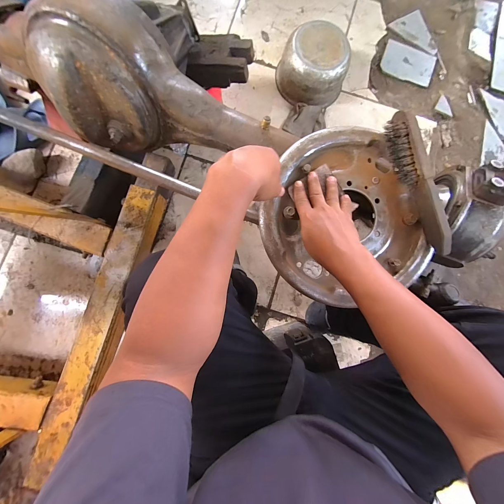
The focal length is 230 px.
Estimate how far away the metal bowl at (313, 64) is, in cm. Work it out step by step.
Endpoints: (316, 20), (316, 106)
Actual size ≈ 28.2 cm
Apparent size = 106 - 20 = 86 px
Depth = focal length * actual size / apparent size = 230 * 28.2 / 86 = 75.4 cm
